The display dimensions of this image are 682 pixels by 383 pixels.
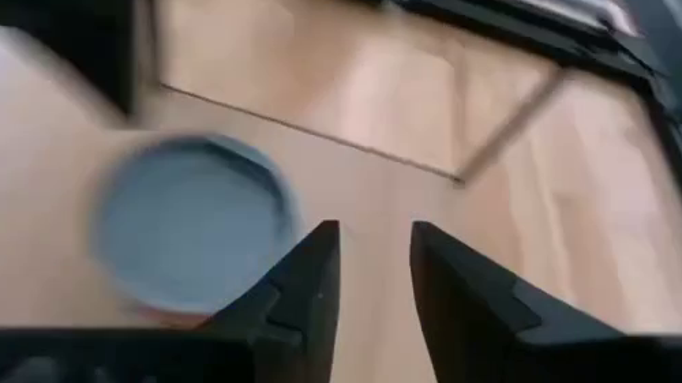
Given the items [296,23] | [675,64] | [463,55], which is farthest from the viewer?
[675,64]

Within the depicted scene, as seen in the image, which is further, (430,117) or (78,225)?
(430,117)

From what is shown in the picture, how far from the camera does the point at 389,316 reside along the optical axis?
0.23 meters

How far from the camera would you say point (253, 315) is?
0.206ft

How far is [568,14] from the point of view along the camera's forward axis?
544 mm

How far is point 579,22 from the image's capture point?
0.53 meters

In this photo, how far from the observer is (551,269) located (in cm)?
33.9

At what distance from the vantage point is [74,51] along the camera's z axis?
136 mm

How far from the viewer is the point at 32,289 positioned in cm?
23.1

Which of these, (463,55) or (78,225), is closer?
(78,225)

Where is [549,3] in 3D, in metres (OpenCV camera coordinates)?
(0.264, -0.239, 0.558)

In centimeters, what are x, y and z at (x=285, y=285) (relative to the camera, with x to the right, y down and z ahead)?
(-0.9, 1.5, 7.2)

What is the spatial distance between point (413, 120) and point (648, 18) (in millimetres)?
3140

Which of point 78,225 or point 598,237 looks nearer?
point 78,225

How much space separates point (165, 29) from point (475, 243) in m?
0.30

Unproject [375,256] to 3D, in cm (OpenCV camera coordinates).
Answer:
(1.9, 3.6, 24.9)

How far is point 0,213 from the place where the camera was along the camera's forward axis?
246mm

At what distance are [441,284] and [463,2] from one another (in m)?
0.48

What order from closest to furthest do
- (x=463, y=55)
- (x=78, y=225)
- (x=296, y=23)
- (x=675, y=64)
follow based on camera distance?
(x=78, y=225) → (x=296, y=23) → (x=463, y=55) → (x=675, y=64)

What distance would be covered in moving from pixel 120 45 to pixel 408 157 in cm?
25.5

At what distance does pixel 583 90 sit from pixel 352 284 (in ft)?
1.29

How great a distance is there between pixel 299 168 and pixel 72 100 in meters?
0.17

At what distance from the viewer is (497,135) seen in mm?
404
